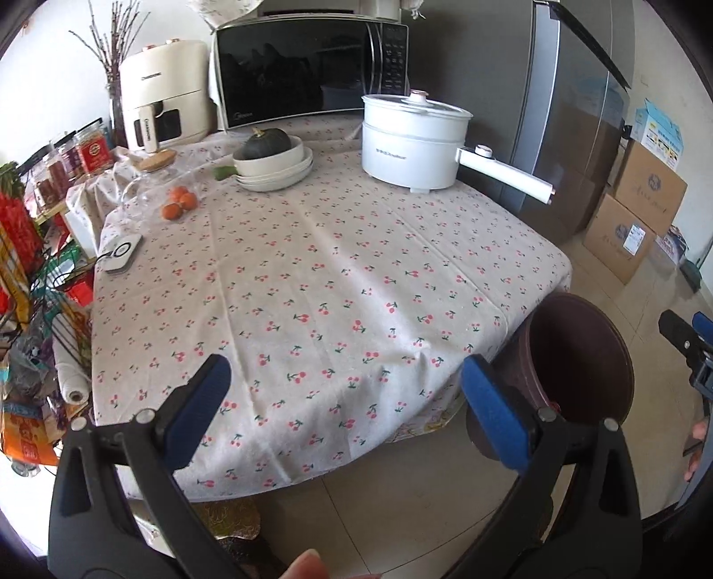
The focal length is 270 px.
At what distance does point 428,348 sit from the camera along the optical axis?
26.3 cm

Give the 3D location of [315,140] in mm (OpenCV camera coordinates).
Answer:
(-74, -352, 627)

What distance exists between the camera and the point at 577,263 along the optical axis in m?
0.83

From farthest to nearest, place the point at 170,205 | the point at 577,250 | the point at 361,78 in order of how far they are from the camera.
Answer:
1. the point at 577,250
2. the point at 361,78
3. the point at 170,205

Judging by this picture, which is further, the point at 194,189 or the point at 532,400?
the point at 194,189

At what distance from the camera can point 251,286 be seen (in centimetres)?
34.3

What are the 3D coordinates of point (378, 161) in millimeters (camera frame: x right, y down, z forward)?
(66, -237, 509)

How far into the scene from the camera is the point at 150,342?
0.27 m

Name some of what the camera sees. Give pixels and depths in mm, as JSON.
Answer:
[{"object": "white electric pot", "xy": [415, 143], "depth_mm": 446}, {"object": "cherry-print tablecloth", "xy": [321, 276], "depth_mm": 359}, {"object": "squash", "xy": [267, 144], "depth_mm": 478}, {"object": "microwave", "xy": [308, 71], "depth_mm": 471}, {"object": "air fryer", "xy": [163, 112], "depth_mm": 446}]

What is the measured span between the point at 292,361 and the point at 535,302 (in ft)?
1.07

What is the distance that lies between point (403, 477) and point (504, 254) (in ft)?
1.46

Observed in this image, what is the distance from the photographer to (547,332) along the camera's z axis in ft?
1.34

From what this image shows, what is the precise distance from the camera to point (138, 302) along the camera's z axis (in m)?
0.31

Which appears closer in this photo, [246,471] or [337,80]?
[246,471]

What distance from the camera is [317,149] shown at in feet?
2.10

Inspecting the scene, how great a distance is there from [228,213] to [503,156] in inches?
25.57

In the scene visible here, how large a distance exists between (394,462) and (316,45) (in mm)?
875

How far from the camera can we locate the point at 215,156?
55.0 cm
